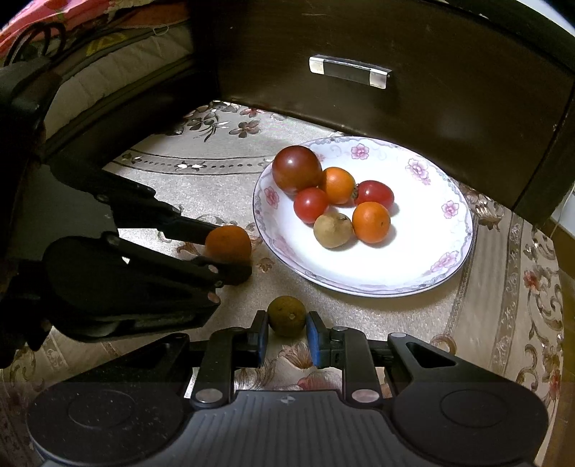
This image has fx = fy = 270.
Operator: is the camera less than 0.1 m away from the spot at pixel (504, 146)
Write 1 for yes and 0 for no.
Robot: 0
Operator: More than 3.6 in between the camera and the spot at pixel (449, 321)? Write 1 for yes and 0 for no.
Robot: 1
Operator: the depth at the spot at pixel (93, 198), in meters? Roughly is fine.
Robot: around 0.12 m
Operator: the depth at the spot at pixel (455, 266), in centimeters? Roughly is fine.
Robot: around 15 cm
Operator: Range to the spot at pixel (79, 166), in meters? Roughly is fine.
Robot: around 0.12 m
